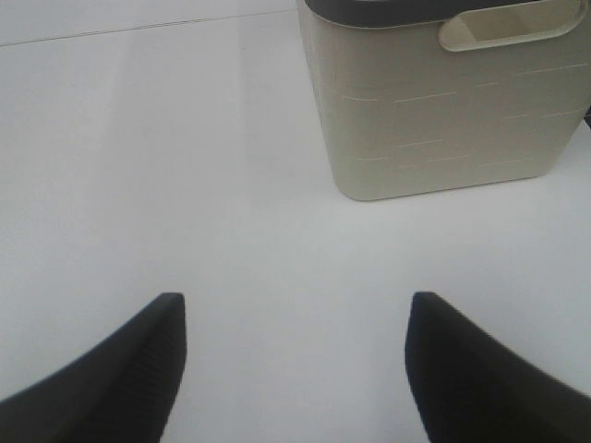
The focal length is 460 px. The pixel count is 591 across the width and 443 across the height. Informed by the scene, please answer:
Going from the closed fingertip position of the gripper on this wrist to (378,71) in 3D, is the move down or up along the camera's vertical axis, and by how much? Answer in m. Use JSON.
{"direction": "up", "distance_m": 0.121}

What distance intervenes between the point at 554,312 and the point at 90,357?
1.239 feet

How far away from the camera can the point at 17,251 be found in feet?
1.448

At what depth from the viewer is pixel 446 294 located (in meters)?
0.385

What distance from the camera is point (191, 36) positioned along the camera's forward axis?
0.659m

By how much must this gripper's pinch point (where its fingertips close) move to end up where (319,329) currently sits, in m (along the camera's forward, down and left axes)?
(0.253, 0.069, -0.019)

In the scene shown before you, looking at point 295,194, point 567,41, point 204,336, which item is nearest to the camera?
point 567,41

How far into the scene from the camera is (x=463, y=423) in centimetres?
8.9

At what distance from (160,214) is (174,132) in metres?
0.120

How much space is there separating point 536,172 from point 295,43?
0.352 meters

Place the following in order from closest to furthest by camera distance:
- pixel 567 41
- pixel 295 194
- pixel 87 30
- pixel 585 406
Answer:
pixel 585 406 < pixel 567 41 < pixel 295 194 < pixel 87 30

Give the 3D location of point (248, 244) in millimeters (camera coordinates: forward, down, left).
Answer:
(430, 36, 44)

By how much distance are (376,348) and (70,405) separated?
31.7 centimetres

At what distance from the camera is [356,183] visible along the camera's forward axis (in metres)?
0.426

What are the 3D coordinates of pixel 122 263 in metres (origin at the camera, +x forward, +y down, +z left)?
(0.425, 0.053, 0.159)

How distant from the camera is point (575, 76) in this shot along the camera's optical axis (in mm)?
333

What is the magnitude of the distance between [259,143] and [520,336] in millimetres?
314

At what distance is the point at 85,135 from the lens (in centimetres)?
54.0

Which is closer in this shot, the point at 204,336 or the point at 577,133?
the point at 204,336

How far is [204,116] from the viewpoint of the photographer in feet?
1.800

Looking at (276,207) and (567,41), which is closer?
(567,41)

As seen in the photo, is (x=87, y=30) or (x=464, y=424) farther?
(x=87, y=30)

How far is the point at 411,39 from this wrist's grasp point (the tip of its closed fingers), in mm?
227

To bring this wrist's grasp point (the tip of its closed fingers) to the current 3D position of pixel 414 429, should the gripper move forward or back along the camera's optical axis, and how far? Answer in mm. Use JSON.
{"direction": "forward", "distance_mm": 203}

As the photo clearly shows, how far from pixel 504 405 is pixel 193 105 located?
1.760 ft

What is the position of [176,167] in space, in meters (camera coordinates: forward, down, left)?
(0.498, -0.041, 0.128)

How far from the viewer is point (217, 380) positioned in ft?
1.163
